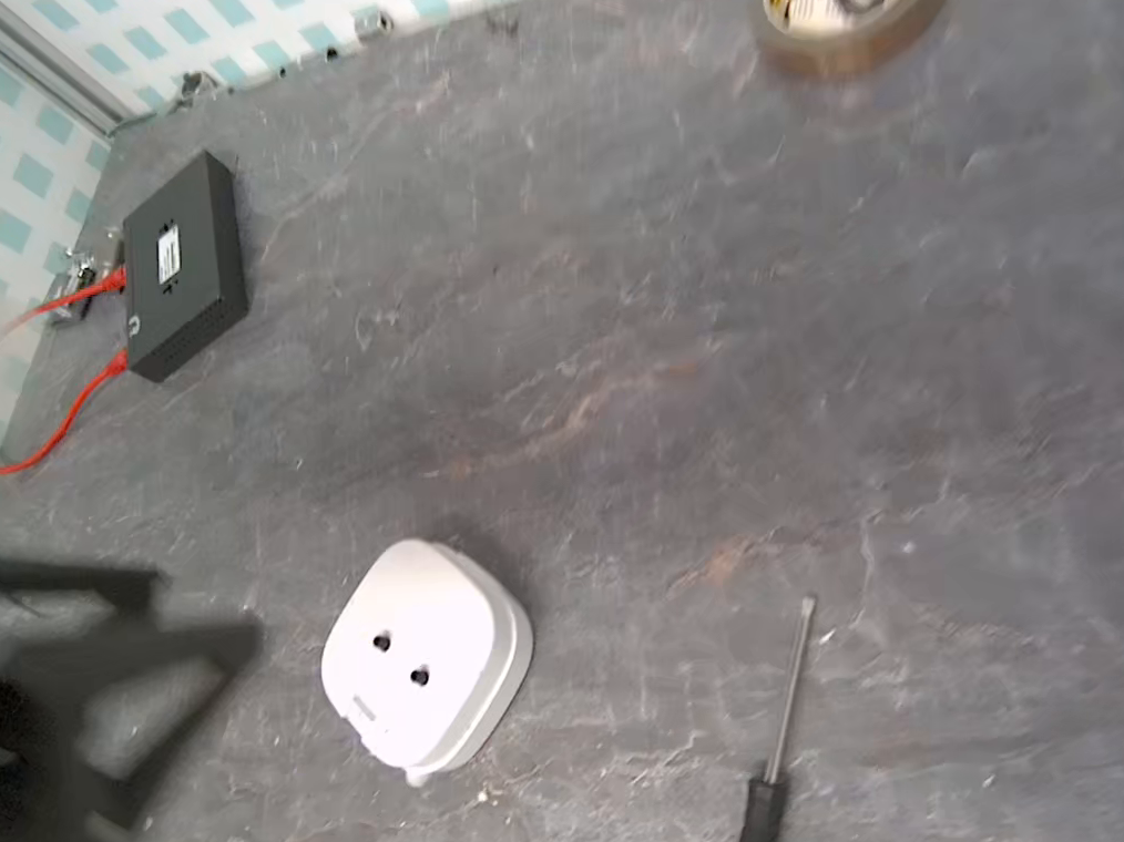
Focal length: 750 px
the small white rounded-square plastic alarm near <430, 633> how wide
I need it in centimeters.

Just about 9.6 cm.

How far does the camera sit from the small white rounded-square plastic alarm near <430, 633> (centimeters)?

Estimated at 35.4 cm.

